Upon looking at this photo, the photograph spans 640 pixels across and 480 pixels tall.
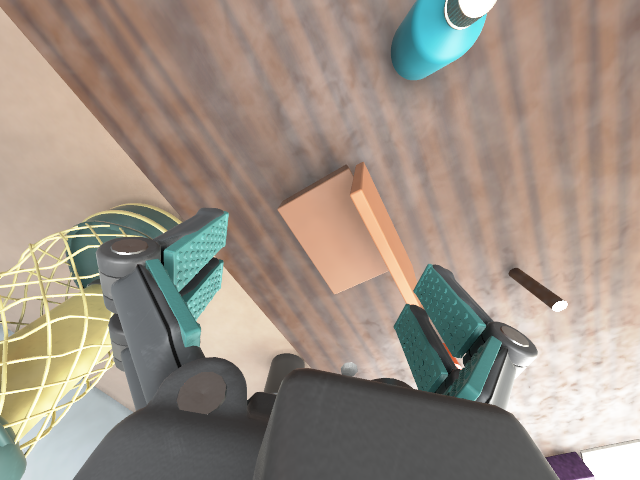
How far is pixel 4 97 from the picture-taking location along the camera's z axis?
978 millimetres

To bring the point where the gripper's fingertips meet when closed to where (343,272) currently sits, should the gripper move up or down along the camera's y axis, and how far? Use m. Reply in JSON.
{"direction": "down", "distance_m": 0.033}

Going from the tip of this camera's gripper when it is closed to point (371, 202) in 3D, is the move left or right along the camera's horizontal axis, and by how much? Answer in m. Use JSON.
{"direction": "right", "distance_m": 0.048}

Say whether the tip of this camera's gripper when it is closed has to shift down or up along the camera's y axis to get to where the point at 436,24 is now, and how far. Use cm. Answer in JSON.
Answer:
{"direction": "up", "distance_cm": 21.2}

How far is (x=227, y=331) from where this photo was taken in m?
1.530

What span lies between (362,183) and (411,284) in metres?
0.127

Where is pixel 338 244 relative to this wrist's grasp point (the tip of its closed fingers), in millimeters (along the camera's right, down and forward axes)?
(29, -14, 224)

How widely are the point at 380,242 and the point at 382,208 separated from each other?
0.081 m

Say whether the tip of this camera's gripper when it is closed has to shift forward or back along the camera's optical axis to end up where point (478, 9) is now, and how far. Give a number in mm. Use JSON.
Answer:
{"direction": "forward", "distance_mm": 39}

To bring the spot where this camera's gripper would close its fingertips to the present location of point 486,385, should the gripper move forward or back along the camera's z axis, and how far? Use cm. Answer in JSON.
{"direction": "back", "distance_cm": 7.2}

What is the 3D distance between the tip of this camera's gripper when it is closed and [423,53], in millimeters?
243

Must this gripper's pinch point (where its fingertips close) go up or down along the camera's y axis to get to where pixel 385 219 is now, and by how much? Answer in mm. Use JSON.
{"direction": "up", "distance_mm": 45}

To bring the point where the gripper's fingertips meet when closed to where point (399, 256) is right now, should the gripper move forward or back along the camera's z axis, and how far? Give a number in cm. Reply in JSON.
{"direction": "forward", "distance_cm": 11.7}

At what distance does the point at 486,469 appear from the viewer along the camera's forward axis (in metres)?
0.022

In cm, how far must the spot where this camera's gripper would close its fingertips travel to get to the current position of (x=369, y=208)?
9.3

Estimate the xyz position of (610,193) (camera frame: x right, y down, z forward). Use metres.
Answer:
(0.456, -0.073, 0.357)

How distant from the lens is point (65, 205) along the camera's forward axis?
1.180 metres

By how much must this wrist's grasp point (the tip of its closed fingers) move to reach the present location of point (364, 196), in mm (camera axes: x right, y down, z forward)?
(38, -59, 62)

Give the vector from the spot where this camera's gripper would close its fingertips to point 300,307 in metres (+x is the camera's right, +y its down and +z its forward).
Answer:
(-0.041, 0.119, 0.338)

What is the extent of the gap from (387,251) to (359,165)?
12.4 centimetres
